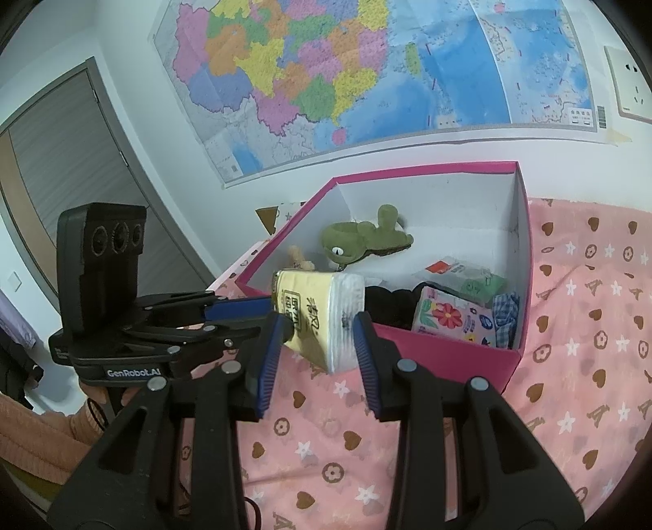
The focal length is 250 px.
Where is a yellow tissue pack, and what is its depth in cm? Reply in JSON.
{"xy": [320, 330], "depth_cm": 12.4}
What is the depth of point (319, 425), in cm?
20.9
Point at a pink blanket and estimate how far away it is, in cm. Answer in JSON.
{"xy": [318, 462], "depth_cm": 17.6}
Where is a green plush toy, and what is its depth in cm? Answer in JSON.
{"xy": [349, 241], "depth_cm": 34.1}
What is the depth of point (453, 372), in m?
0.14
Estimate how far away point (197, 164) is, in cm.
74.9
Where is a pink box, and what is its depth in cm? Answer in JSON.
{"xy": [467, 210], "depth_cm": 28.7}
